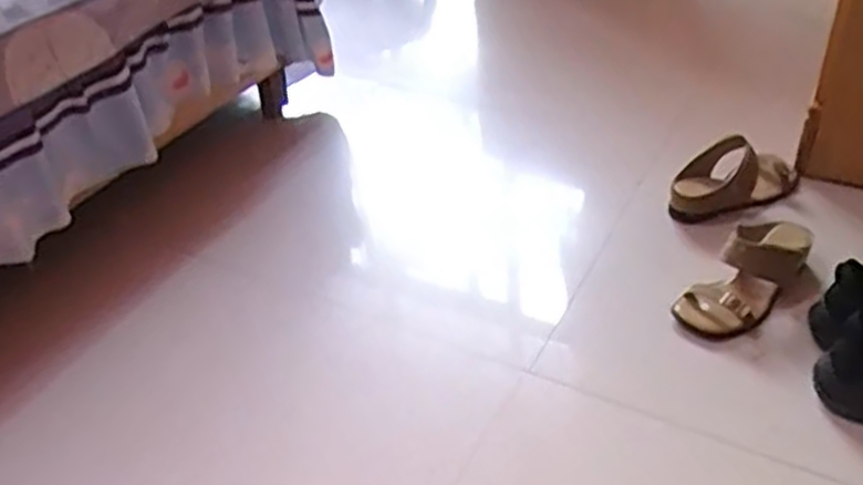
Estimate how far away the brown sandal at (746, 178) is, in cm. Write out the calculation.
Opposite edges: (668, 207), (797, 172)
Real size ~ 20.6 cm
Apparent size = sqrt((797 - 668)**2 + (207 - 172)**2) = 134 px
Focal length ~ 820 px
Depth = focal length * real size / apparent size = 820 * 20.6 / 134 = 126.1 cm
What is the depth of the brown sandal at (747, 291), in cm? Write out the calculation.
Opposite edges: (792, 222), (698, 334)
Real size ~ 19.7 cm
Apparent size = sqrt((792 - 698)**2 + (334 - 222)**2) = 146 px
Depth = focal length * real size / apparent size = 820 * 19.7 / 146 = 110.6 cm
